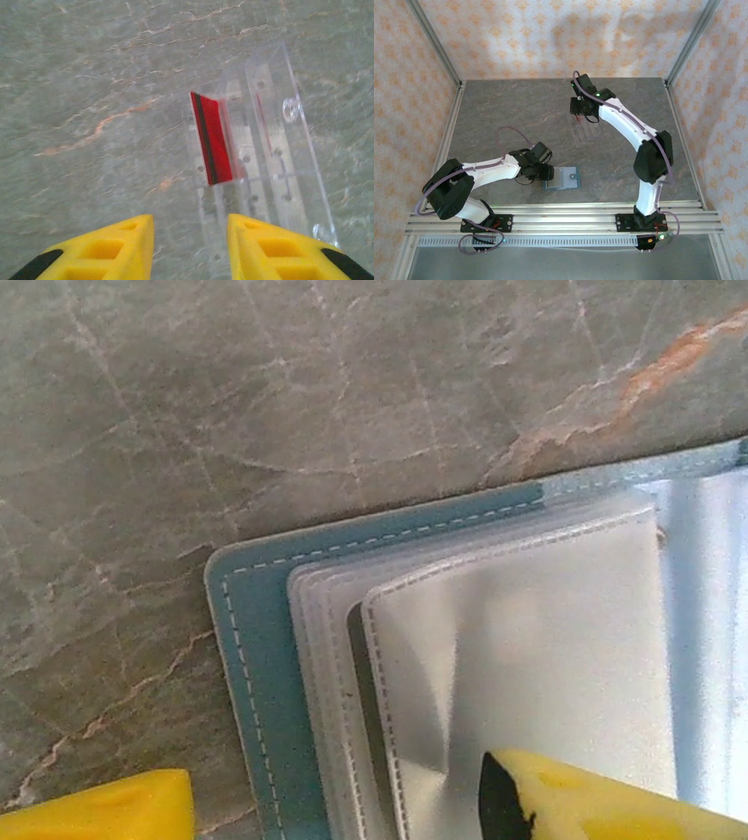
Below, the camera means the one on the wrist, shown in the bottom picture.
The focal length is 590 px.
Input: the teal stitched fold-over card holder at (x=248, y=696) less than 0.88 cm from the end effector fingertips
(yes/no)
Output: no
